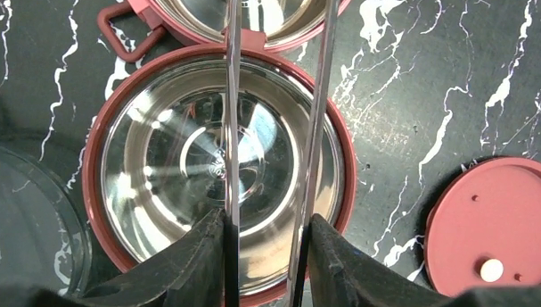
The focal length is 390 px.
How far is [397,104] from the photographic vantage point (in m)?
0.311

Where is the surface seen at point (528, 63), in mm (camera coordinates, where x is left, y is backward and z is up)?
(-215, -322, 75)

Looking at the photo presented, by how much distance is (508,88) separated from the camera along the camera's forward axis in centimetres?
32.2

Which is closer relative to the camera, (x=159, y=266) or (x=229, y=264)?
(x=159, y=266)

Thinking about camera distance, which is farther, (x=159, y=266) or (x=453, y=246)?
(x=453, y=246)

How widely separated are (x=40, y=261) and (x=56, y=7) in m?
0.184

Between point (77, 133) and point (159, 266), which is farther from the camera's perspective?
point (77, 133)

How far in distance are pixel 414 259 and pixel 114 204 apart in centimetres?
25.1

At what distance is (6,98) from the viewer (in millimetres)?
273

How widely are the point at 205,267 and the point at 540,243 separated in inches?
14.07

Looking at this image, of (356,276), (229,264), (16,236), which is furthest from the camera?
(16,236)

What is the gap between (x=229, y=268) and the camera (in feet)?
0.428

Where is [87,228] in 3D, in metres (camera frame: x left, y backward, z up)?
(0.138, -0.287, -0.057)

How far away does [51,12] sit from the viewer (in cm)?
27.0

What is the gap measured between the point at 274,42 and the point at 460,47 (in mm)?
170

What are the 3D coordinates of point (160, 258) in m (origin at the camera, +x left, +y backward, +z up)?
(0.027, -0.095, -0.026)

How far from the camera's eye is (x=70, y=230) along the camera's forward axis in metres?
0.283

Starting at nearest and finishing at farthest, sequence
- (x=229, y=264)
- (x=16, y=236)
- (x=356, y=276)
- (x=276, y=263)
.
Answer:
(x=356, y=276) → (x=229, y=264) → (x=276, y=263) → (x=16, y=236)

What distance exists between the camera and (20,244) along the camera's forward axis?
0.280 meters

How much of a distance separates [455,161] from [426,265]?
0.091 m

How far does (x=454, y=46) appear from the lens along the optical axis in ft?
1.021

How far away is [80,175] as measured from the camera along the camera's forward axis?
0.285 meters

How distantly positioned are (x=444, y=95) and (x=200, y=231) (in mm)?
266
